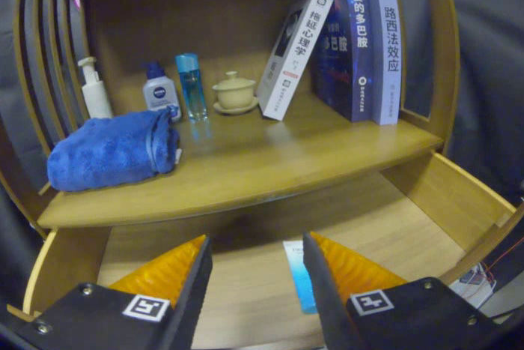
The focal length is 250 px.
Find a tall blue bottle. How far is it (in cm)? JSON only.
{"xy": [192, 85], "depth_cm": 41.8}
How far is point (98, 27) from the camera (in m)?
0.381
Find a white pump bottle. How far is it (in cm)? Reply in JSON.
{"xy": [96, 90], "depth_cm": 36.6}
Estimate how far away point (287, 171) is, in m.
0.256
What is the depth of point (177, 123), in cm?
45.2
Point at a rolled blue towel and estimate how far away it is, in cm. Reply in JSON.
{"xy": [112, 150], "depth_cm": 24.3}
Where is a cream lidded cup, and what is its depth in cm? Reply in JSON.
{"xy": [234, 91], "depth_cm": 41.9}
